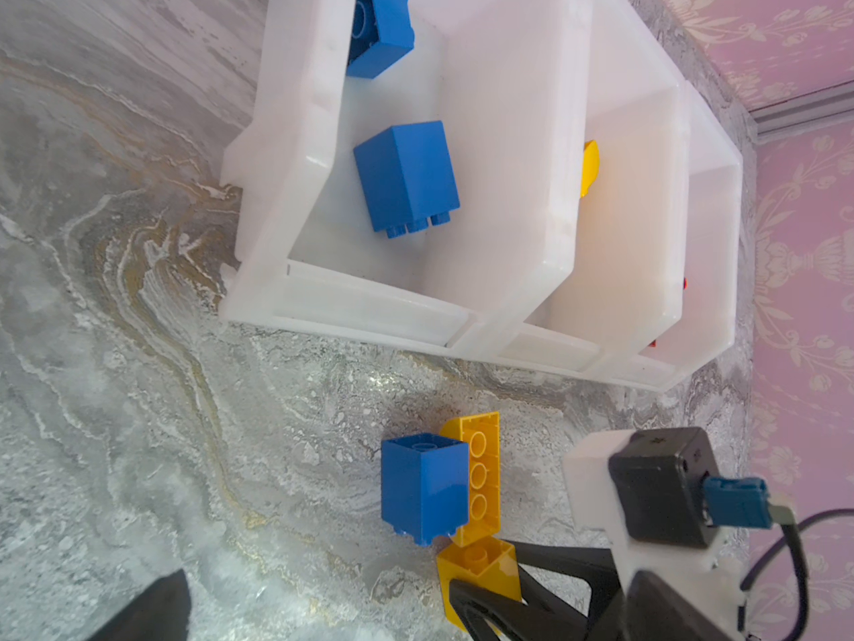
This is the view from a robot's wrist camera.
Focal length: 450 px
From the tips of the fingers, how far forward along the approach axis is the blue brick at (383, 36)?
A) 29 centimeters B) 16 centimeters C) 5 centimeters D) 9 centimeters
B) 16 centimeters
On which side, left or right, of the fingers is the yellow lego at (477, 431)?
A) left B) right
B) right
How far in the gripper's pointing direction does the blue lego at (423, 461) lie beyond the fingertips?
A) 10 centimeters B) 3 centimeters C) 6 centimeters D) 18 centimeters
A) 10 centimeters
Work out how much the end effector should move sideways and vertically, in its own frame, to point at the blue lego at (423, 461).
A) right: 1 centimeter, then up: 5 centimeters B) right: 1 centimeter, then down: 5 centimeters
B) right: 1 centimeter, then down: 5 centimeters
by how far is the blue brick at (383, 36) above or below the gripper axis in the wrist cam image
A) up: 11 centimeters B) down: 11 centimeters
A) up: 11 centimeters
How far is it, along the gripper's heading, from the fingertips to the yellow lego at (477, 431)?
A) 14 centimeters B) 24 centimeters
A) 14 centimeters
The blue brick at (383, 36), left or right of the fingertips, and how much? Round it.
left: 1 centimeter
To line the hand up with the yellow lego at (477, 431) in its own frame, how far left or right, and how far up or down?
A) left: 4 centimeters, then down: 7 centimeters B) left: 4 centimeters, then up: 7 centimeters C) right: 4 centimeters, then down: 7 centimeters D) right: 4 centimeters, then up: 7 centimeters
C) right: 4 centimeters, then down: 7 centimeters
